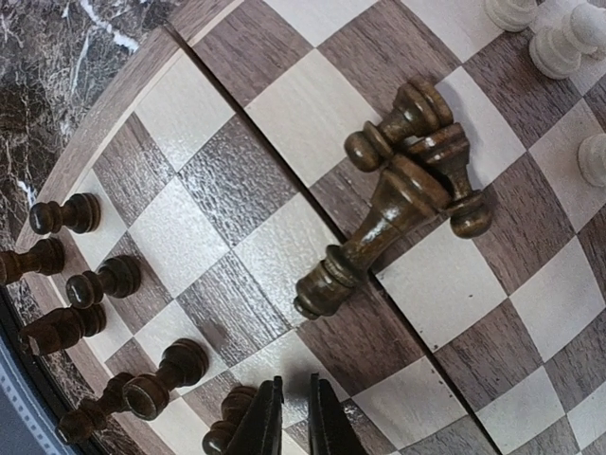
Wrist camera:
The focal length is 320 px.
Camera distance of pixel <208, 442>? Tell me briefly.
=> Roughly 8.4 cm.
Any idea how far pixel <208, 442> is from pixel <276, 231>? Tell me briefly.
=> ~7.0 cm
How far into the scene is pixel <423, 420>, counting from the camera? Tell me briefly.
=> Depth: 9.0 cm.
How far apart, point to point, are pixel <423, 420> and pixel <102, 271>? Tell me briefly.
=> Around 12.0 cm, point to point.
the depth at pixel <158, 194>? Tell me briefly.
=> Around 10.2 cm.
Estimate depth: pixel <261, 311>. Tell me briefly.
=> Estimated at 9.8 cm.
